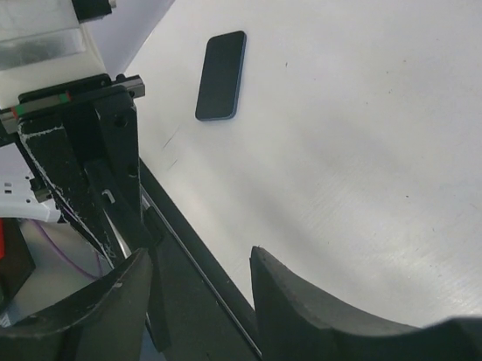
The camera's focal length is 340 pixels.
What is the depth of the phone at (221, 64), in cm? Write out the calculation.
True size: about 14.4 cm
Endpoints: (214, 119), (226, 33)
Size in pixels = sqrt((226 - 214)^2 + (119 - 33)^2) = 87 px
Depth = focal length * true size / size in pixels = 340 * 14.4 / 87 = 56.3 cm
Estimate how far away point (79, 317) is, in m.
0.076
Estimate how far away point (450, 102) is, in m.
0.373
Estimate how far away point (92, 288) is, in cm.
9.8
